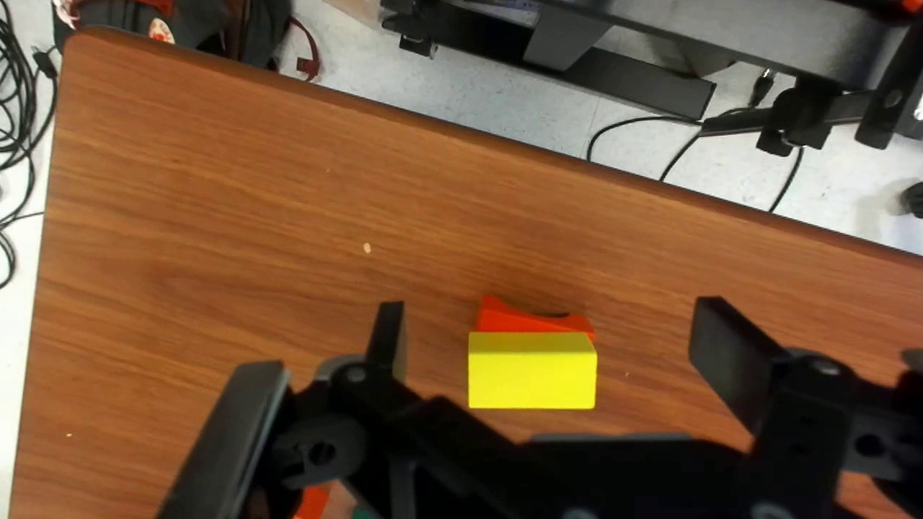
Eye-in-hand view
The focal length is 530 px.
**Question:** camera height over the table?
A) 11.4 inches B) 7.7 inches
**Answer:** A

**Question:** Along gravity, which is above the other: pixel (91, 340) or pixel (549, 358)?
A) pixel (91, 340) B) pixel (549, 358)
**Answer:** B

